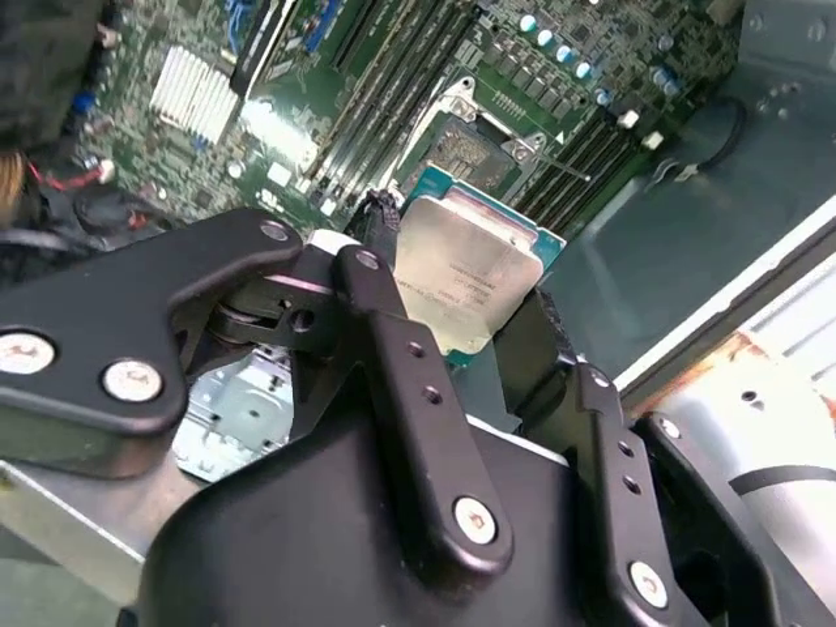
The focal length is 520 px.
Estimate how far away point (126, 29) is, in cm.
29.9
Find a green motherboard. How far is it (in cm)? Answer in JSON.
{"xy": [282, 107], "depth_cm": 31.8}
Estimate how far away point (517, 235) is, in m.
0.145
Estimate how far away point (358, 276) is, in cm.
10.6
